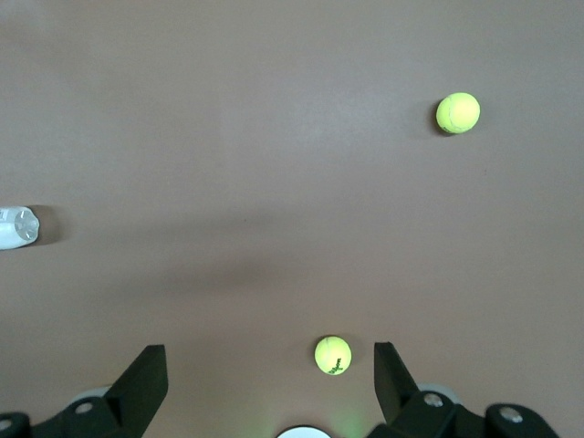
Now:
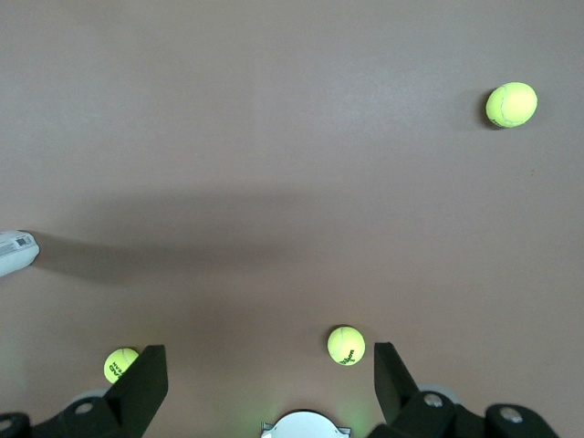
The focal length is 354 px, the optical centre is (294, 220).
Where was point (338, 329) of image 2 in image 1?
[324, 340]
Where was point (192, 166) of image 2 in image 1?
[166, 195]
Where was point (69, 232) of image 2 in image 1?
[45, 272]
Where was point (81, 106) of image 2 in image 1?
[50, 146]
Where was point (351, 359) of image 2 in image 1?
[339, 367]
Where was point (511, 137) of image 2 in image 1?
[462, 142]
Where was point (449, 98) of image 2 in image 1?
[402, 110]
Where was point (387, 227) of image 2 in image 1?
[359, 236]
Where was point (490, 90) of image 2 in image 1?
[438, 101]
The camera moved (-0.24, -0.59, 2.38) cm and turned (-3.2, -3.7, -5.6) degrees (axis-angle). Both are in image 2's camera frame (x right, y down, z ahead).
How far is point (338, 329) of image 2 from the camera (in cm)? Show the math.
In image 1: (324, 340)
Lens distortion: small
With the camera's turn undone = (324, 340) rotated by (3.2, 3.7, 5.6) degrees = (336, 322)
Disparity in y = 322 - 329 = -7 px, too small to triangulate
Estimated depth ≈ 65.9 cm
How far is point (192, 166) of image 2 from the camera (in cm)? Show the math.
In image 1: (166, 195)
Lens distortion: small
With the camera's turn undone = (166, 195) rotated by (3.2, 3.7, 5.6) degrees = (194, 165)
Disparity in x = 194 - 192 = 2 px, too small to triangulate
Estimated depth ≈ 63.5 cm
